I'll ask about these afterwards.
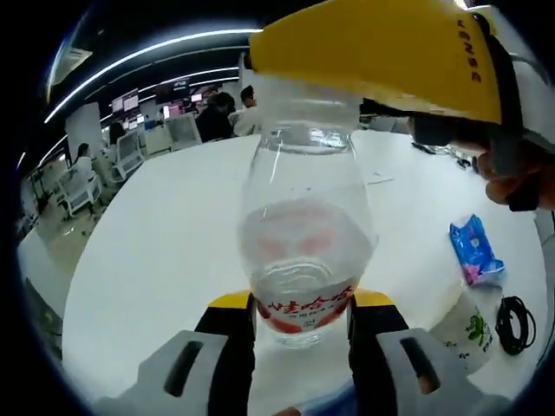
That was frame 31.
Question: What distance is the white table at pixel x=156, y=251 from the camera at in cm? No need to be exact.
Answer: Around 20 cm

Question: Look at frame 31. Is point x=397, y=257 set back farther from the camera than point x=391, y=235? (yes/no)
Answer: No

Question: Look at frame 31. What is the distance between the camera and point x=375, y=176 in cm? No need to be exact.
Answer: Around 42 cm

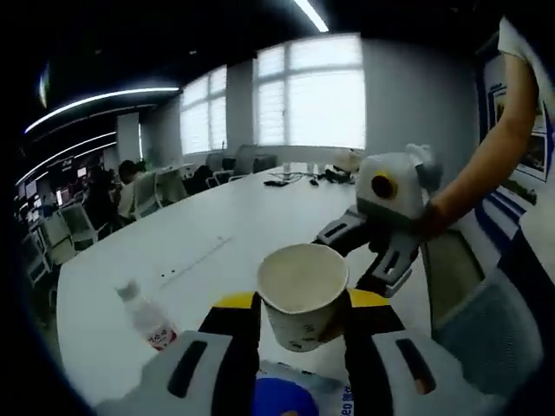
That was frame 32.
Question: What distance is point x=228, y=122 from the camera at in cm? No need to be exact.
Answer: Around 287 cm

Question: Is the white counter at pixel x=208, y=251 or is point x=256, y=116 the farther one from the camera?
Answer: Point x=256, y=116

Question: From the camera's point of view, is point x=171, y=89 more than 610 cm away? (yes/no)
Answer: No

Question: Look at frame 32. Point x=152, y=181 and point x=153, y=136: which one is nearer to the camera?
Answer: Point x=152, y=181

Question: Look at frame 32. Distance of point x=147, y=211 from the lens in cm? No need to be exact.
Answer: Around 152 cm

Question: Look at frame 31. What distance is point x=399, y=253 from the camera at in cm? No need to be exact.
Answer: Around 22 cm

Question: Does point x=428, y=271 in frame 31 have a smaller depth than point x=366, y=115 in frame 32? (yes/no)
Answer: Yes

